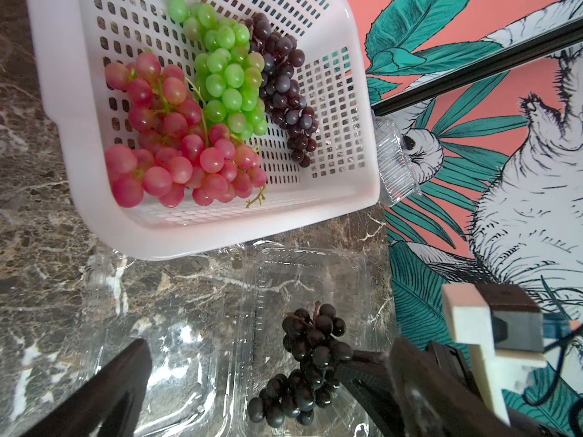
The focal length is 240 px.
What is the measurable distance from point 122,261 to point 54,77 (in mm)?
138

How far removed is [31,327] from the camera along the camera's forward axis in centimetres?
14.2

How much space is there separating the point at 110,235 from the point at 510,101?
2.597ft

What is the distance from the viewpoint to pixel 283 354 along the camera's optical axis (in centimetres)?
32.4

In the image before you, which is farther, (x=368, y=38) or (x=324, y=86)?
(x=368, y=38)

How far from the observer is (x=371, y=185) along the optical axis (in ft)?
1.114

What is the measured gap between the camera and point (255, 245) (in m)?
0.303

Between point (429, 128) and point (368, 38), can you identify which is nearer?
point (368, 38)

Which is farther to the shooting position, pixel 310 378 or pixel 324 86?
pixel 324 86

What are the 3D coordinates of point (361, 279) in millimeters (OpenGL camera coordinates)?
(140, -116, -523)

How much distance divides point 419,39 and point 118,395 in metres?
0.672

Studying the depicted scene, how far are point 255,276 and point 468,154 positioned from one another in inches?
24.44

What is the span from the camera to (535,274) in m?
0.571

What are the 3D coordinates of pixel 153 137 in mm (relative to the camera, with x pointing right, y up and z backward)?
(-111, 61, -184)

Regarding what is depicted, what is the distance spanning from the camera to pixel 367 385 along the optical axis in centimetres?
20.8

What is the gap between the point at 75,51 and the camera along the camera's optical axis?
92 millimetres

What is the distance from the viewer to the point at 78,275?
0.535 feet

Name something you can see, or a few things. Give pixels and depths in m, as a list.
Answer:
- container [302,272]: 0.373 m
